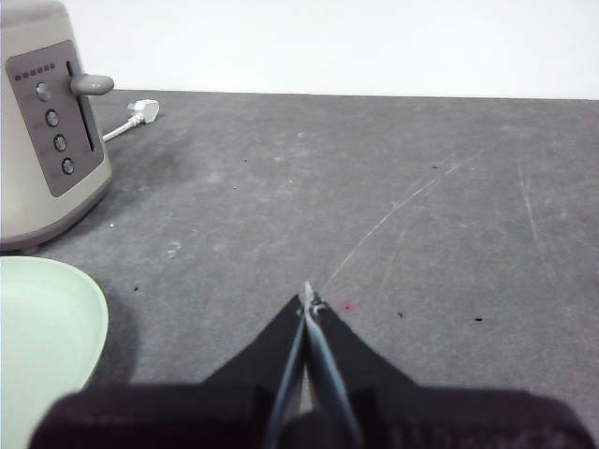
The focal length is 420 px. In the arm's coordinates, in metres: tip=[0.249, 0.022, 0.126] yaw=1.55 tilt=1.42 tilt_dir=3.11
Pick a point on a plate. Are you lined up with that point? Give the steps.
Plate: pixel (42, 346)
Going straight down, the gripper lands: below the picture
Error right in the picture ≈ -0.161 m
Error up in the picture ≈ 0.087 m
Picture right, in the arm's axes = (cos(yaw), sin(yaw)) = (cos(1.55), sin(1.55)) = (0.021, 1.000)
Picture up, in the arm's axes = (-sin(yaw), cos(yaw)) = (-1.000, 0.021)
Move = error right * picture right + error up * picture up = -0.161 * (0.021, 1.000) + 0.087 * (-1.000, 0.021) = (-0.090, -0.159) m
Goal = tip + move = (0.249, 0.022) + (-0.090, -0.159) = (0.159, -0.137) m
Length of the move = sqrt((-0.090)^2 + (-0.159)^2) = 0.183 m
Lined up (within 0.02 m)? 0.183 >= 0.02, so no
